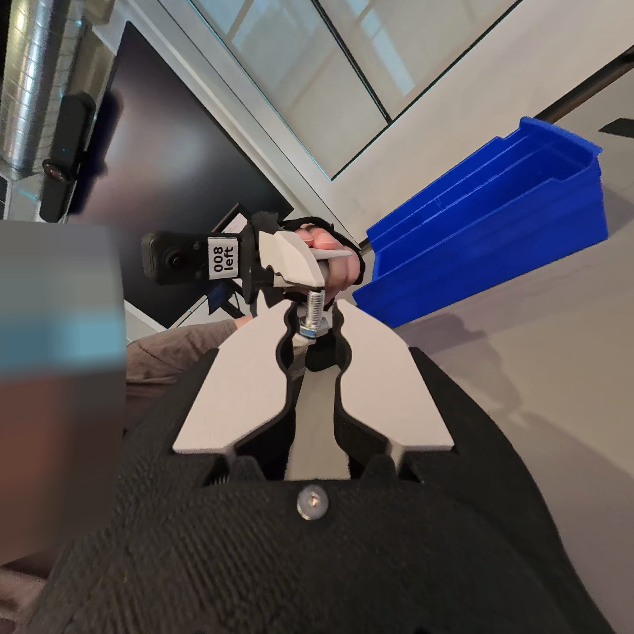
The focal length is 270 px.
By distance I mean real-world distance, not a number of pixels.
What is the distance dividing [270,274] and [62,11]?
2.962m

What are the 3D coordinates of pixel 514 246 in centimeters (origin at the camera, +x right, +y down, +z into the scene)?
(22.6, -8.0, 30.4)

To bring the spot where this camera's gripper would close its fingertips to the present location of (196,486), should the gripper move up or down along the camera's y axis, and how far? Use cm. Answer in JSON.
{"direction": "down", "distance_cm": 4.2}

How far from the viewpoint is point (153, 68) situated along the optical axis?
3.768 ft

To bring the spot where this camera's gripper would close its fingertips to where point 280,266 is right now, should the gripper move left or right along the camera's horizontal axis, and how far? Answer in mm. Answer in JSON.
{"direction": "left", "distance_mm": 21}

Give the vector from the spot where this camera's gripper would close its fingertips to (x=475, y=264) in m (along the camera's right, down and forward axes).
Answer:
(0.196, -0.058, 0.182)

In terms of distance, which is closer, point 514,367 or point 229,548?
point 229,548

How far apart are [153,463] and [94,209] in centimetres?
218.6

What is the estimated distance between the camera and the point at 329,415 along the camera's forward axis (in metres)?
0.409

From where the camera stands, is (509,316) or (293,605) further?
(509,316)

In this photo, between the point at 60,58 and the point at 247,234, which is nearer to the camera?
the point at 247,234

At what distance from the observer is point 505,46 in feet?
6.259

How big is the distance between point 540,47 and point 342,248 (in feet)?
9.622

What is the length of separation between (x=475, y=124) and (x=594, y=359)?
277.5cm

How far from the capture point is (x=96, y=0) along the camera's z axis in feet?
6.234

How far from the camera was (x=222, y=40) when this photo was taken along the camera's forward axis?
221.8 cm

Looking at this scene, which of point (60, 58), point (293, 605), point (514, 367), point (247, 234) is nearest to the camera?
point (293, 605)

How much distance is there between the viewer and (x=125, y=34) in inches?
43.17

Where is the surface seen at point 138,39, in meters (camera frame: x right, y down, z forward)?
(-0.736, -1.146, 1.099)

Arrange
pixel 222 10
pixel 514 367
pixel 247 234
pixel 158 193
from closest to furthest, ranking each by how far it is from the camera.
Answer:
1. pixel 247 234
2. pixel 514 367
3. pixel 158 193
4. pixel 222 10

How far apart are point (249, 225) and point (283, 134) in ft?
9.145

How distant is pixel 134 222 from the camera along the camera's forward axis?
164.1cm

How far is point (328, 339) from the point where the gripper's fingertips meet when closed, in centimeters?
38.9

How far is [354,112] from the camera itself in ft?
7.682

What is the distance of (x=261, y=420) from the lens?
0.229 feet

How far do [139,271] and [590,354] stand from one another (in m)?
2.267

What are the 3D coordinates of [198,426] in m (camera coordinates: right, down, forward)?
(-0.030, 0.028, 0.068)
